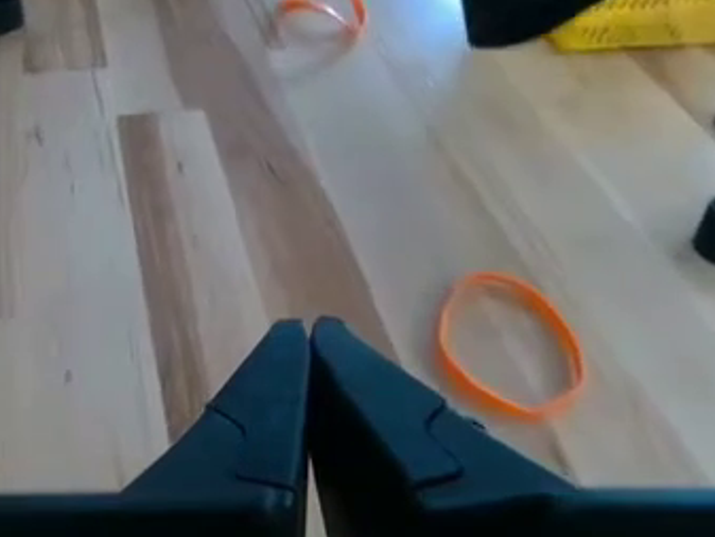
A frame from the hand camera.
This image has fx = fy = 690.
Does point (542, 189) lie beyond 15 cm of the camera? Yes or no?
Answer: Yes
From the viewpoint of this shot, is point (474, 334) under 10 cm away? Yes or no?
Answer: No
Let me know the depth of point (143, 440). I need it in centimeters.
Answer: 22.0
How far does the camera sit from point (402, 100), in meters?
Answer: 0.369
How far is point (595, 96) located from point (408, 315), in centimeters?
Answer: 20.5
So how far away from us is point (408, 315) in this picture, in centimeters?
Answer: 27.7
